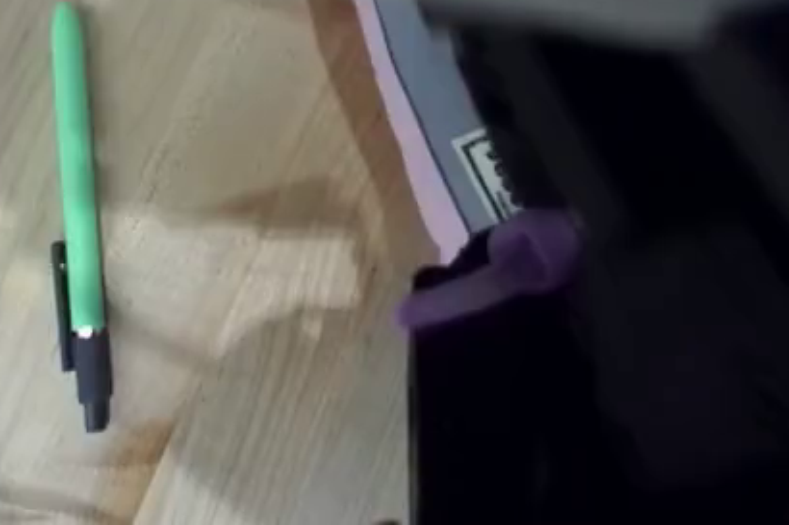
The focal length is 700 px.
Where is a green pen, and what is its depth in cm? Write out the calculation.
Position in the image: (76, 208)
Edge pixels: (59, 2), (90, 432)
Size in the image = sqrt((90 - 59)**2 + (432 - 2)**2) = 431 px
Physical size ~ 14.6 cm
Depth = focal length * physical size / size in the image = 700 * 14.6 / 431 = 23.7 cm
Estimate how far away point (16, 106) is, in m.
0.24
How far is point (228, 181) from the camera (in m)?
0.25
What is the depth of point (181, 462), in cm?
24.0
